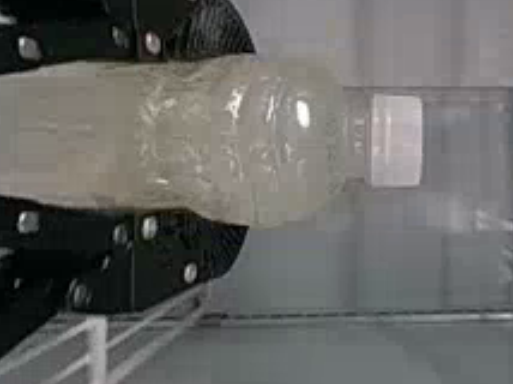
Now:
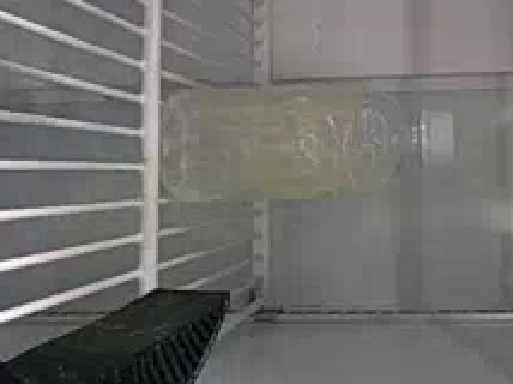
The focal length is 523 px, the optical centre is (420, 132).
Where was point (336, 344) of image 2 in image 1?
[282, 348]
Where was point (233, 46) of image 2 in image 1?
hidden
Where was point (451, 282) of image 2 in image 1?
[392, 283]
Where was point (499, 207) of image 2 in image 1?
[439, 213]
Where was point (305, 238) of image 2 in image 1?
[251, 243]
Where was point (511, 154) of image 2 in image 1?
[451, 164]
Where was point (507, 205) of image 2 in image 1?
[445, 211]
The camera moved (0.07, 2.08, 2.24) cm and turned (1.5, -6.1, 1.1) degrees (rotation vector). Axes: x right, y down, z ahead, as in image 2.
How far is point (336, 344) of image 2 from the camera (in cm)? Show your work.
Match in image 1: (282, 348)
Lens distortion: small
Without the rotation = (282, 348) rotated by (-1.5, 6.1, -1.1) degrees = (343, 361)
Parallax in y = 361 - 344 = 17 px
Pixels from centre = 361 - 132 = 229 px
Depth = (focal length × move down - pixels from centre × move ahead) / parallax = (523 × 2.08 - 229 × 2.24) / 17 = (1087.84 - 512.96) / 17 = 574.88 / 17 = 33.8 cm
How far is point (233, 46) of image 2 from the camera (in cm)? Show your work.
Match in image 1: hidden, so can't triangulate
Depth ≈ 42.8 cm
